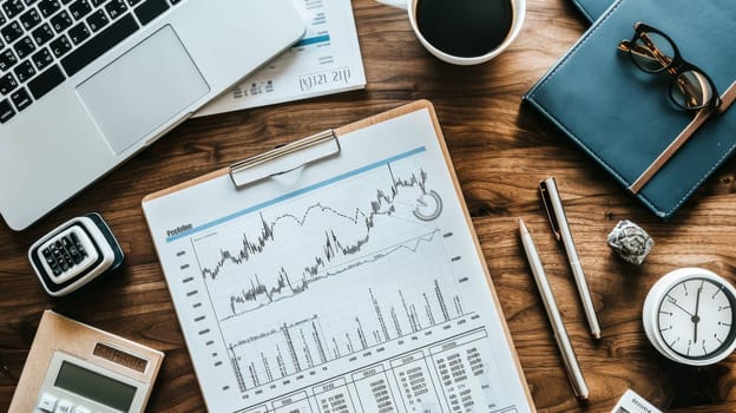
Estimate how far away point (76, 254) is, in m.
0.729
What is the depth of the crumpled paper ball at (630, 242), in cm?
74.3
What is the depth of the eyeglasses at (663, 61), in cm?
73.3
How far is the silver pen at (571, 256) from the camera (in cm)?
75.4
